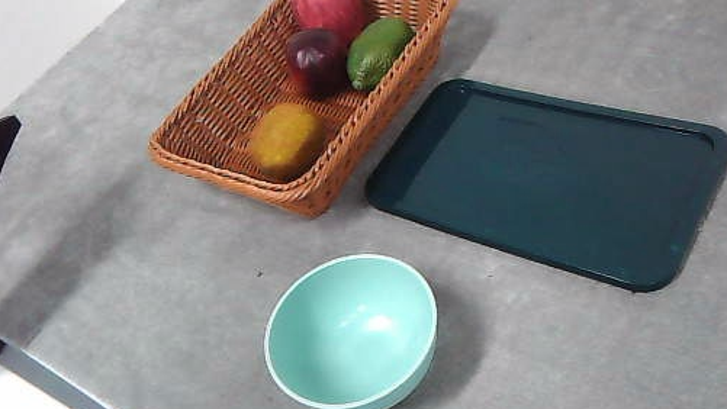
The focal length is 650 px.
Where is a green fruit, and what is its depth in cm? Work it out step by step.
Position in the image: (379, 52)
Opposite edges: (350, 81), (400, 19)
Apparent size = sqrt((400 - 350)**2 + (81 - 19)**2) = 80 px
Real size ~ 7.3 cm
Distance from the camera = focal length * real size / apparent size = 650 * 7.3 / 80 = 59.3 cm
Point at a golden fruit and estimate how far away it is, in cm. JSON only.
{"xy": [286, 139], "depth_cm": 56.3}
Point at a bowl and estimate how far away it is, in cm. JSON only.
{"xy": [350, 334], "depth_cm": 48.3}
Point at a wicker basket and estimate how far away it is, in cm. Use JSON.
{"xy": [211, 110], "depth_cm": 62.6}
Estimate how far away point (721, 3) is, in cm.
60.7
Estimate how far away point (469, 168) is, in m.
0.562
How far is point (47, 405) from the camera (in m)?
0.533
